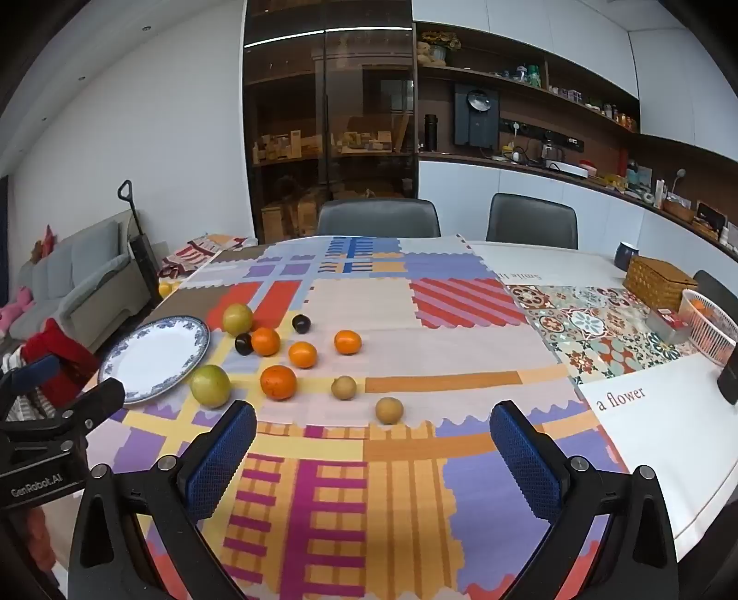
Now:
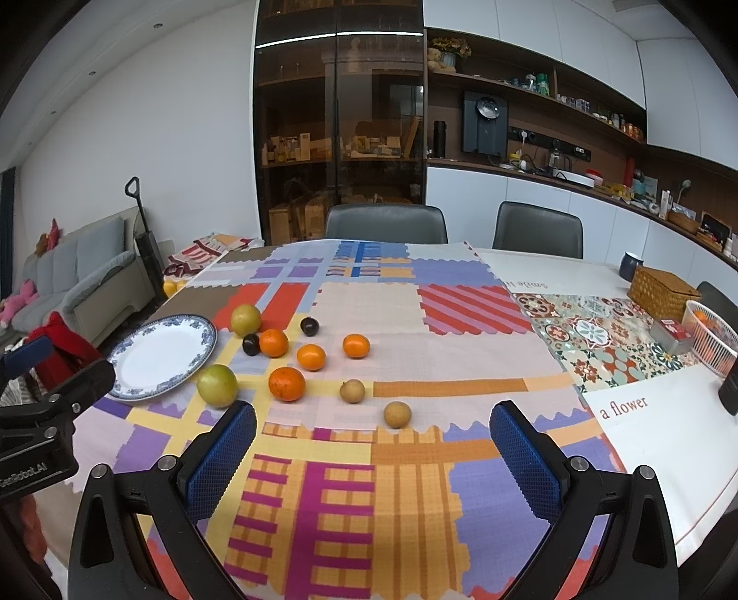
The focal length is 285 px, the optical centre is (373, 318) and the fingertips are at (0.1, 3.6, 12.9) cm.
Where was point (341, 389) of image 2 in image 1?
[332, 386]
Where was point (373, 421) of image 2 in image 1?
[365, 417]
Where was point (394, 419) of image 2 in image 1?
[386, 415]
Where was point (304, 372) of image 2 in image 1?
[295, 369]
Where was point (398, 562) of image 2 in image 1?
[391, 559]
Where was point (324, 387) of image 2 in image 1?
[316, 384]
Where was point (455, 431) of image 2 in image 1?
[448, 426]
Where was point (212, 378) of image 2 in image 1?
[205, 379]
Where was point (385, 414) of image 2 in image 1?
[377, 410]
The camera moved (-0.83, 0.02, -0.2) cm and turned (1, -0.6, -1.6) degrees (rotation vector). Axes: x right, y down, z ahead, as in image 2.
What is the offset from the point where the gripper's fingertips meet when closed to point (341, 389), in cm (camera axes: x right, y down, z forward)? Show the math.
Same point in image 1: (332, 386)
Lens distortion: small
Without the rotation = (332, 386) rotated by (-1, 0.6, 1.6) degrees = (333, 390)
Parallax in x = 333 - 341 = -8 px, too small to triangulate
Estimated depth ≈ 30.0 cm
Right of the camera ≈ -3.5 cm
Down from the camera ≈ 7.7 cm
Offset = (right, down, depth) - fingertips = (-3.5, 7.7, 30.0) - (0.1, 3.6, 12.9) = (-3.6, 4.1, 17.1) cm
If I closed now, would that point be between the fingertips? no
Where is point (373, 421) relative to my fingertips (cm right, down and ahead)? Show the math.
Same point in image 1: (365, 417)
Lens distortion: small
Without the rotation = (365, 417) rotated by (-1, 0.6, 1.6) degrees = (365, 422)
Parallax in x = 365 - 373 = -8 px, too small to triangulate
Estimated depth ≈ 28.2 cm
Right of the camera ≈ 0.0 cm
Down from the camera ≈ 10.6 cm
Offset = (right, down, depth) - fingertips = (0.0, 10.6, 28.2) - (0.1, 3.6, 12.9) = (-0.1, 7.0, 15.3) cm
If I closed now, would that point be between the fingertips? no
